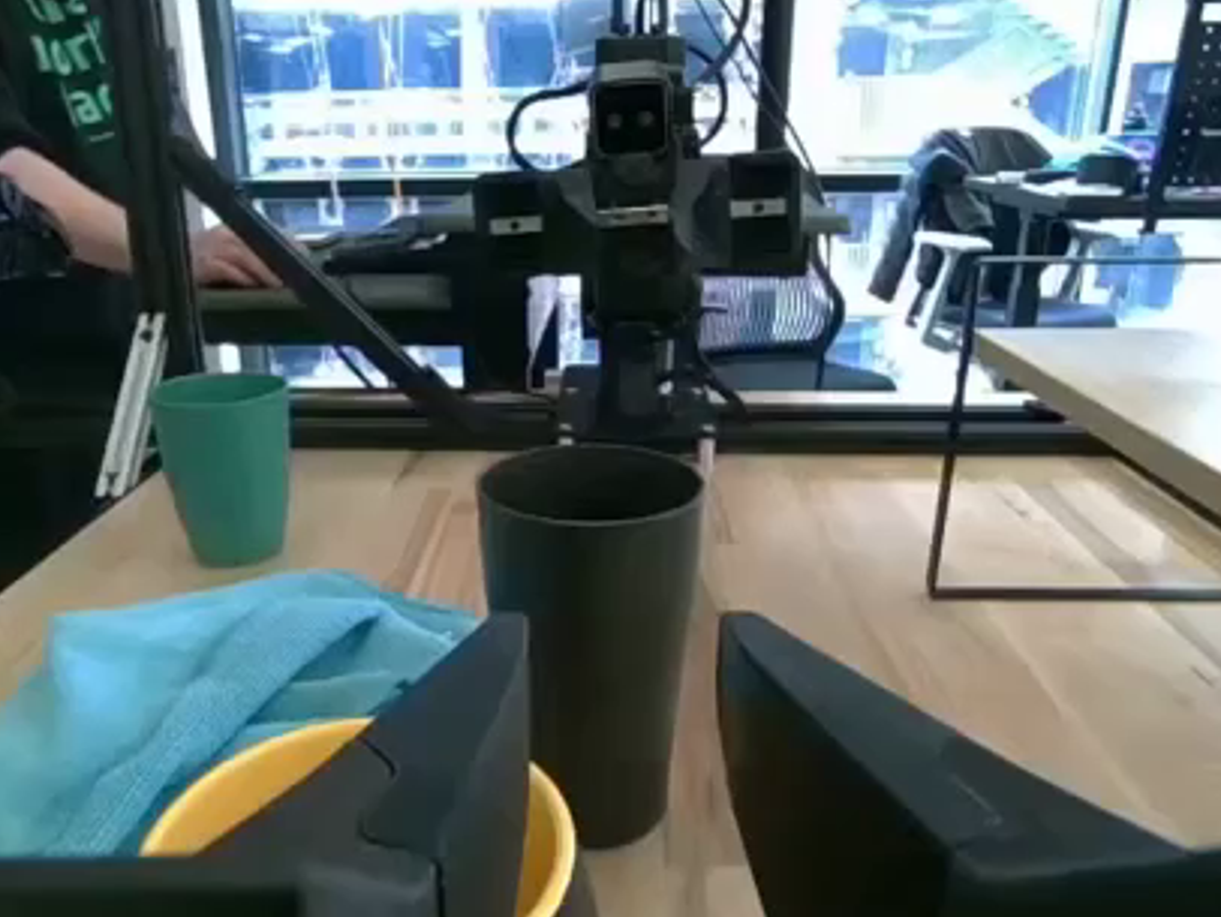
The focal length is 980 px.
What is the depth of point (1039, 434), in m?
0.774
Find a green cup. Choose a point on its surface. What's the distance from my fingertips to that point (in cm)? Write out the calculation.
Where the fingertips would meet: at (637, 650), depth ~ 10.9 cm
Green cup: at (218, 413), depth ~ 54.2 cm
Forward = object depth - fingertip depth = 54.2 - 10.9 = 43.3 cm
Right of the fingertips ~ -19.2 cm
Down from the fingertips ~ -5.8 cm
Straight-line distance = sqrt(forward**2 + right**2 + down**2) = sqrt(43.3**2 + (-19.2)**2 + (-5.8)**2) = 47.7 cm
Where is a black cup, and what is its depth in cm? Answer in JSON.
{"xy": [578, 599], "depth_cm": 30.8}
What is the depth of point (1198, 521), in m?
0.635
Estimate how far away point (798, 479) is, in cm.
71.4
